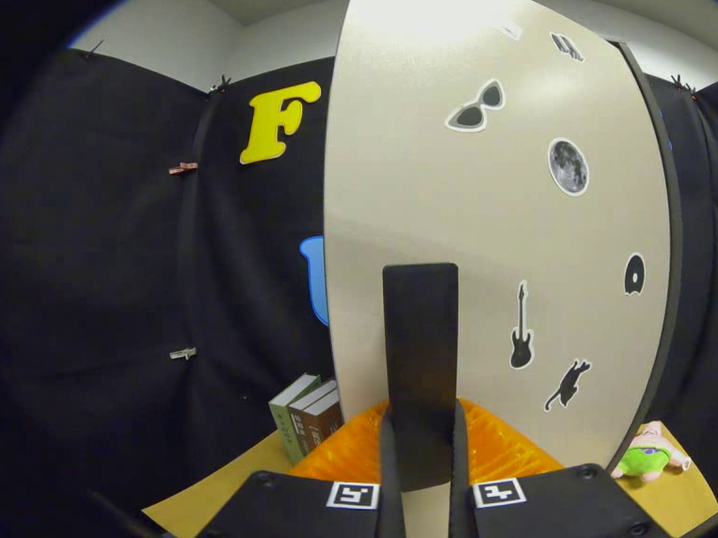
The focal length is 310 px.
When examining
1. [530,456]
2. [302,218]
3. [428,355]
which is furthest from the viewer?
[302,218]

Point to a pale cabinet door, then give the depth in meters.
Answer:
(493,231), 0.130 meters

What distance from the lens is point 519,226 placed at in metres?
0.130

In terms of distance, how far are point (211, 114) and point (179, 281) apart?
627mm

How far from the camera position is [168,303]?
0.812 meters

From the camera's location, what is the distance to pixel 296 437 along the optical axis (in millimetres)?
343

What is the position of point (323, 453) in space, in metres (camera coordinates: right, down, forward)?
(-0.017, 0.073, 0.089)

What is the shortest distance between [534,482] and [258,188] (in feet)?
2.911

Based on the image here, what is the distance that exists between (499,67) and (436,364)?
0.177 meters

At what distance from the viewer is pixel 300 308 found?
78.1 centimetres

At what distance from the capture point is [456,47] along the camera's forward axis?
12.3 centimetres

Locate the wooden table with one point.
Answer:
(686,495)

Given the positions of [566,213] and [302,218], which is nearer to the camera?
[566,213]

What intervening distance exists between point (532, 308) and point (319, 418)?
11.09 inches

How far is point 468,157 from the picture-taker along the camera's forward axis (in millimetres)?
128

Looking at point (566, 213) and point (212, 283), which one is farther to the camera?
point (212, 283)

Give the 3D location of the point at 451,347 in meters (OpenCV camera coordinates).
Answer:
(0.033, 0.034, 0.107)

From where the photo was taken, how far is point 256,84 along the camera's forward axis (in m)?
0.809

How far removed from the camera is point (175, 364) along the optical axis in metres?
0.787
